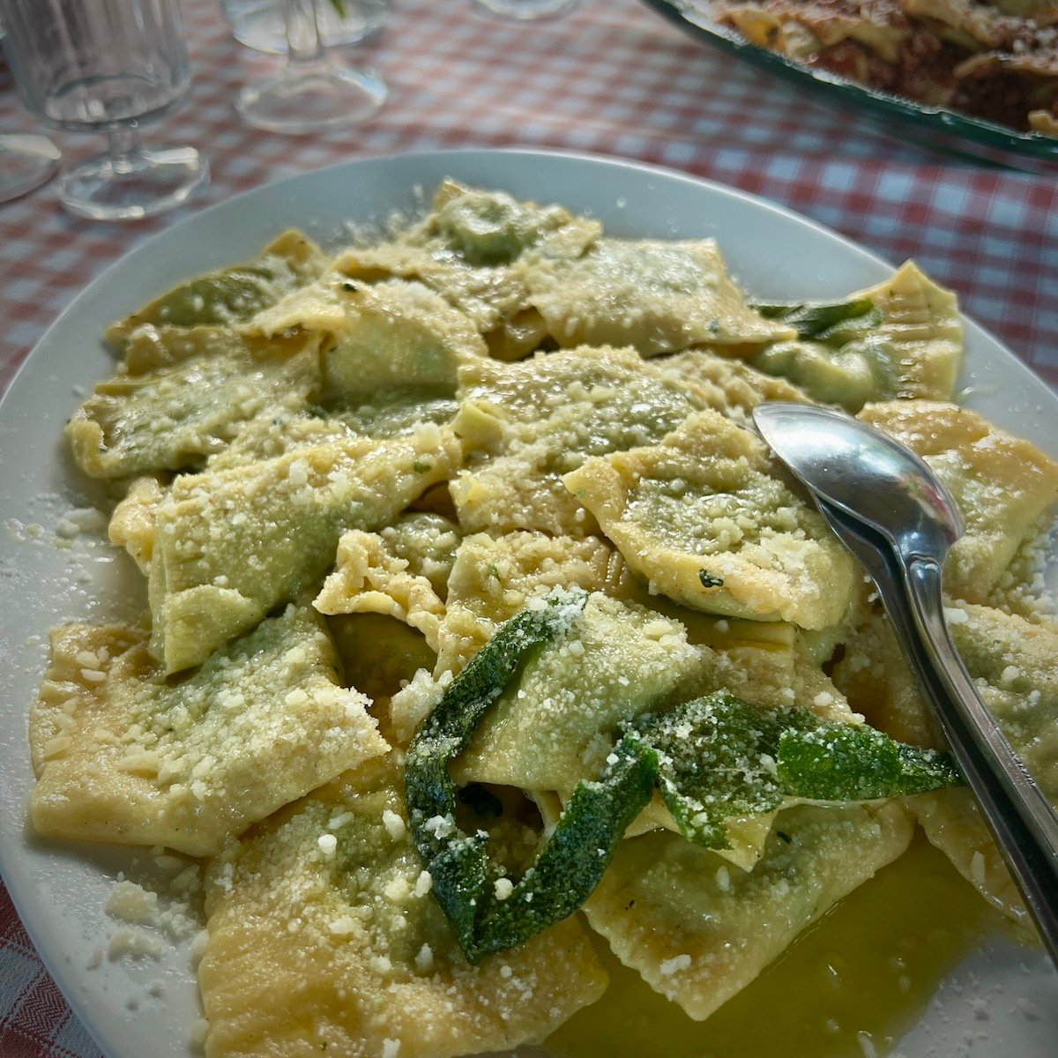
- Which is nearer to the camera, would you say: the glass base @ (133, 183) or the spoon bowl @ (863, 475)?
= spoon bowl
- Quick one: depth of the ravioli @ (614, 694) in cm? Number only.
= 42.2
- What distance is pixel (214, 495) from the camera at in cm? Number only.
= 47.7
